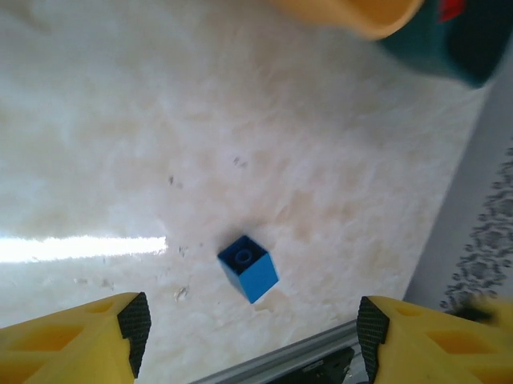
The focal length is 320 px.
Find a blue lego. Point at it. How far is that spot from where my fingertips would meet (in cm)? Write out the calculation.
Where the fingertips would meet: pixel (253, 309), depth ≈ 9.4 cm
Blue lego: pixel (246, 263), depth ≈ 24.9 cm
Forward = object depth − fingertip depth = 24.9 − 9.4 = 15.5 cm
Right of the fingertips ≈ -0.5 cm
Down from the fingertips ≈ 2.0 cm
Straight-line distance = √(forward² + right² + down²) = √(15.5² + (-0.5)² + 2.0²) = 15.6 cm
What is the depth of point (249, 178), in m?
0.253
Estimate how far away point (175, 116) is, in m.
0.198
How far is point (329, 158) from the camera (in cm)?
30.4
